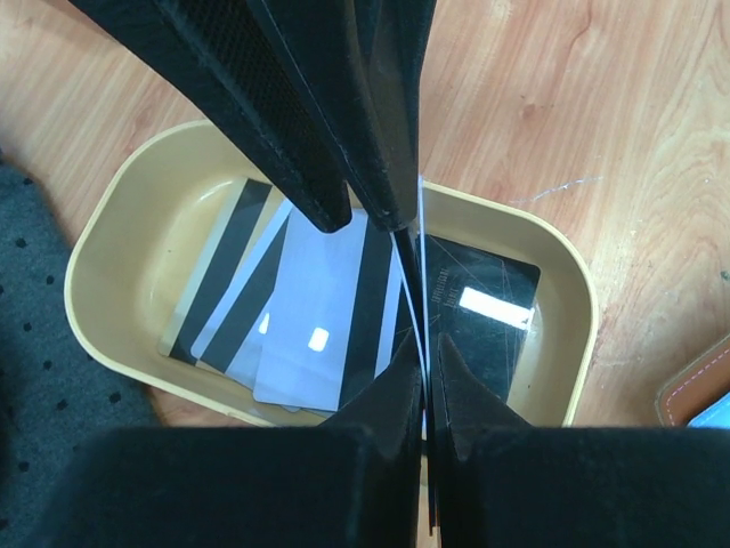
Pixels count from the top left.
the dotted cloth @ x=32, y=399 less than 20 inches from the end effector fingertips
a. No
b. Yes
b. Yes
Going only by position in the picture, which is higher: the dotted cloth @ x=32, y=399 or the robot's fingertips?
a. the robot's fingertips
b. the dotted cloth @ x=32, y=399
a. the robot's fingertips
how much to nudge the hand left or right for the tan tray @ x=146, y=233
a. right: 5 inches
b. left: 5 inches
b. left: 5 inches
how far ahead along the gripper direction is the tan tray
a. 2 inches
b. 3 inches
b. 3 inches
